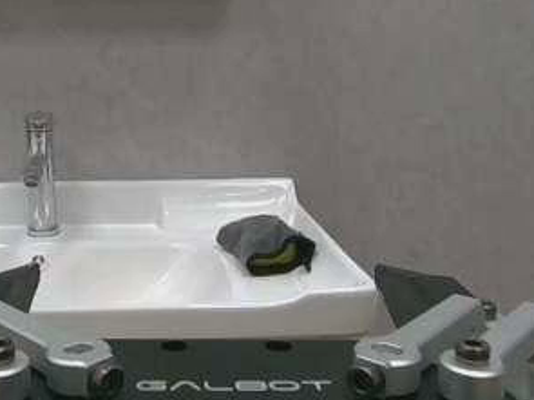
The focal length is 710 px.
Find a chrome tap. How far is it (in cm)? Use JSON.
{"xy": [40, 123], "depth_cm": 96.8}
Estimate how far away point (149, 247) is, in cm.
94.8
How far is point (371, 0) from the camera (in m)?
1.026
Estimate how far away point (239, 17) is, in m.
1.026
